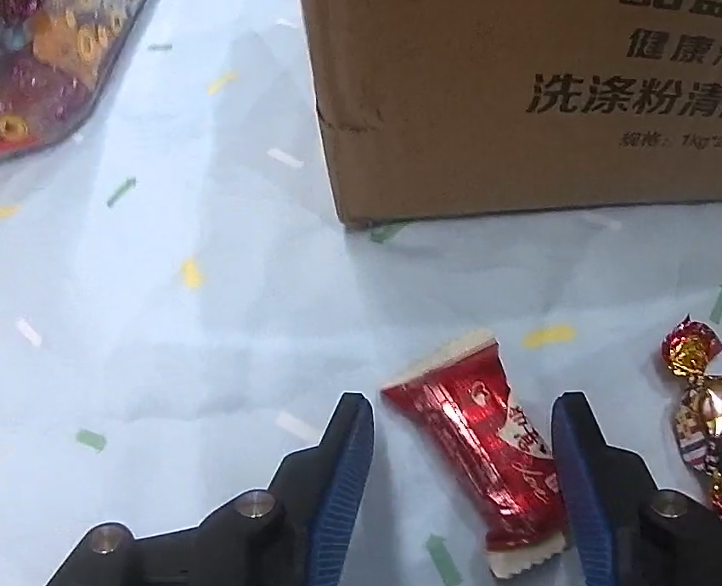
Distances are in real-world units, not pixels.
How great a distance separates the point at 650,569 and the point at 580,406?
0.05 meters

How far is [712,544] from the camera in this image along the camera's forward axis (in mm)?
58

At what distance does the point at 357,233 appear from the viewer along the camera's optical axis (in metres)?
0.17

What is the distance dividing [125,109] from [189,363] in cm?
13.2

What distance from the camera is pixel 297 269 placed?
16.2cm

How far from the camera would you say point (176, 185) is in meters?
0.18

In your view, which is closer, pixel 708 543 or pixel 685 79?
pixel 708 543

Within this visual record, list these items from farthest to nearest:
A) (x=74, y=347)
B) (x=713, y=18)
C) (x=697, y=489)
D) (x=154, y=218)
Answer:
(x=154, y=218)
(x=74, y=347)
(x=697, y=489)
(x=713, y=18)

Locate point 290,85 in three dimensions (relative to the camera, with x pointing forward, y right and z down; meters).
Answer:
(0.204, -0.032, -0.085)

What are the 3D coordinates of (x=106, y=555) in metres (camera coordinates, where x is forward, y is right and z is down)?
(0.071, -0.044, 0.042)

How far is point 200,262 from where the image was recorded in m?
0.17

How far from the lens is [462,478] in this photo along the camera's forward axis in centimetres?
12.0

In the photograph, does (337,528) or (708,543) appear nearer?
(708,543)

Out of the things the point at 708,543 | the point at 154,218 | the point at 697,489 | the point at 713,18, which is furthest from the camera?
the point at 154,218

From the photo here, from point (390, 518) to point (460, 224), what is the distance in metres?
0.09

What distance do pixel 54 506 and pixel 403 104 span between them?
0.15m

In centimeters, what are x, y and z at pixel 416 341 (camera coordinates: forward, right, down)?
(14.7, 1.6, 1.4)

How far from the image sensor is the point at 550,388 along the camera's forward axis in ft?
0.45

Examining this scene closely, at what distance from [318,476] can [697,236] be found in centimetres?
14.8

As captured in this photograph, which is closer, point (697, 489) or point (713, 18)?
point (713, 18)

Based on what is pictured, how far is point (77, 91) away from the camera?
8.11 inches

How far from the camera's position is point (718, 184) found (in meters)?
0.15
